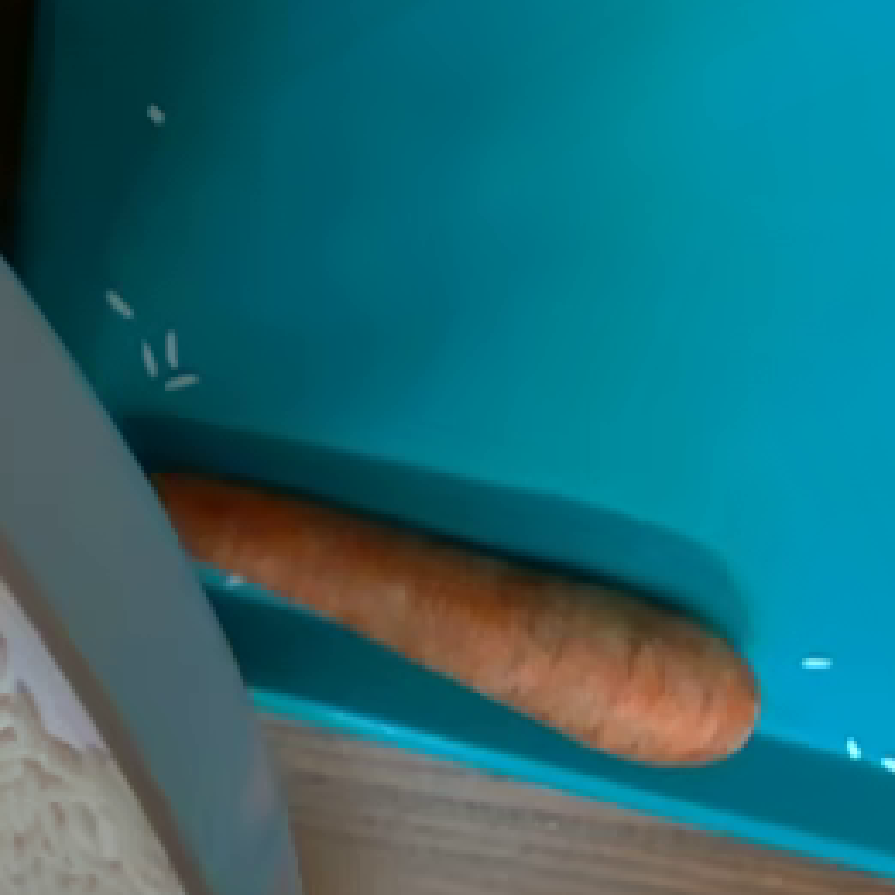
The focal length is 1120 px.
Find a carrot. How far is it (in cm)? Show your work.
Position in the image: (557, 646)
Opposite edges: (429, 666), (474, 552)
Size in pixels = √((474 − 429)² + (666 − 552)²) = 123 px
True size ≈ 2.2 cm
Distance = focal length × true size / size in pixels = 1120 × 2.2 / 123 = 20.0 cm
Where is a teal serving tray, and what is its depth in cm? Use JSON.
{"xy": [817, 303], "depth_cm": 18.2}
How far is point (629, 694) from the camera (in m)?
0.196
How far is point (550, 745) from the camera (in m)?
0.222
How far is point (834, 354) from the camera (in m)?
0.186
